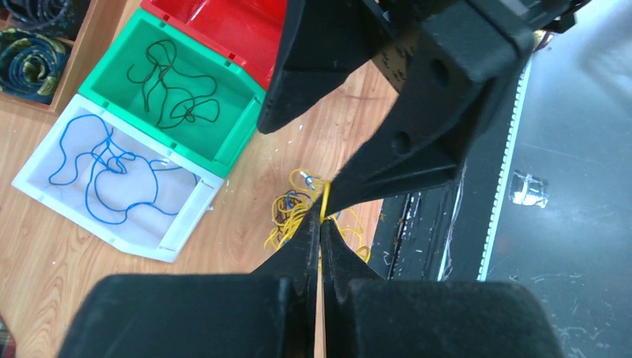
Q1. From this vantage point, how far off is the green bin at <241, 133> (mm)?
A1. Roughly 404 millimetres

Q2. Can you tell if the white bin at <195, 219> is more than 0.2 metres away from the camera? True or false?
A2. True

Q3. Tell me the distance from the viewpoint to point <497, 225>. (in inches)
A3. Roughly 17.8 inches

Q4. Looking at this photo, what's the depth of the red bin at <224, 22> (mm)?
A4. Roughly 453 millimetres

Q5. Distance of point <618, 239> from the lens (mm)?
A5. Roughly 462 millimetres

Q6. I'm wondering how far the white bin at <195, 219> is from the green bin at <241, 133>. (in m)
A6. Roughly 0.120 metres

